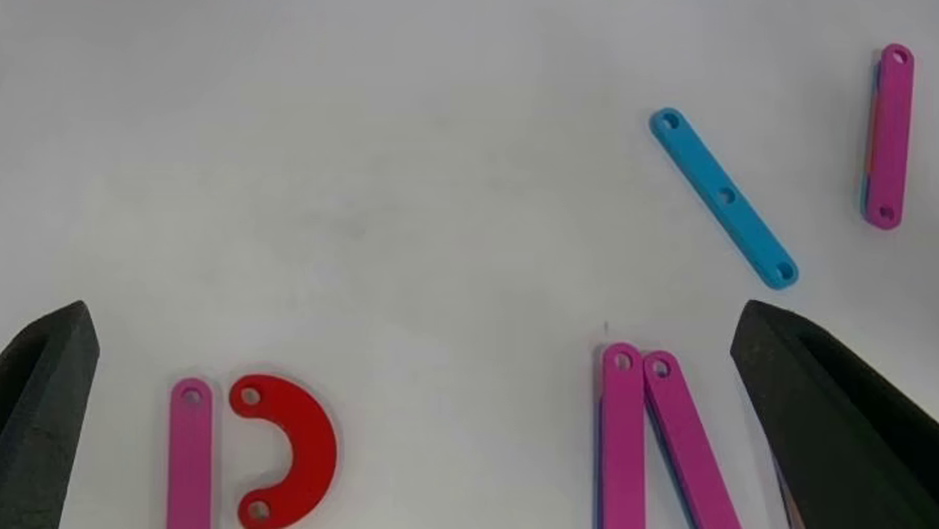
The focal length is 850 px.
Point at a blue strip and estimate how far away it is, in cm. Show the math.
Pixel: (760, 248)
Endpoints: (658, 111), (788, 284)
Size in pixels = √((788 − 658)² + (284 − 111)²) = 216 px
Physical size ≈ 11.8 cm
Distance from the camera = focal length × physical size ÷ size in pixels = 850 × 11.8 ÷ 216 = 46.4 cm
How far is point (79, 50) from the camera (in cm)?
41.7
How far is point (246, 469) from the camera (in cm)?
36.9
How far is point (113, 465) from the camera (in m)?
0.359
